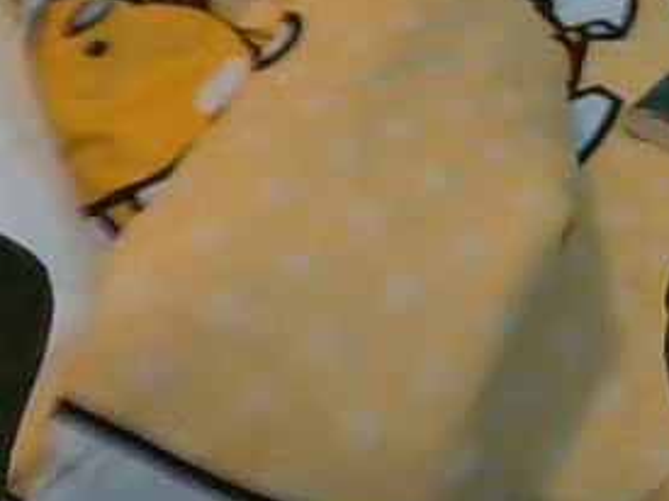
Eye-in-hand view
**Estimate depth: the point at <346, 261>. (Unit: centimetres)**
It's 29cm away.

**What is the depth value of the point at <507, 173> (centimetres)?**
It's 32cm away.

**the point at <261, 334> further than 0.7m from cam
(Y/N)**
N

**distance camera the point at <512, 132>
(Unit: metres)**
0.34m.

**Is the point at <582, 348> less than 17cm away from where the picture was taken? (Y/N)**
N

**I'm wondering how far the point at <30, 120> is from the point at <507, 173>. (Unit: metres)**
About 0.25m, straight-line.

